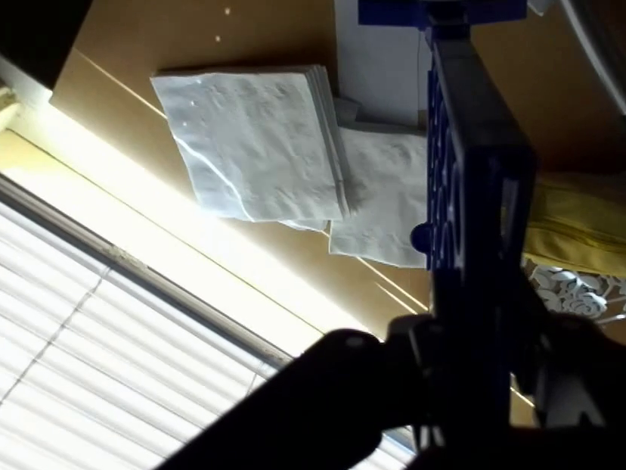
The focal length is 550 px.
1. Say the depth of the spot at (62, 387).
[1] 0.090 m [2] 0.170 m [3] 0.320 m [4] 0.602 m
4
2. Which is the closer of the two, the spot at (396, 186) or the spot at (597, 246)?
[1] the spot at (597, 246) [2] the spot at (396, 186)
1
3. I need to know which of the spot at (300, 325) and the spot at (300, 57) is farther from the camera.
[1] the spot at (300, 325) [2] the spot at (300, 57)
1
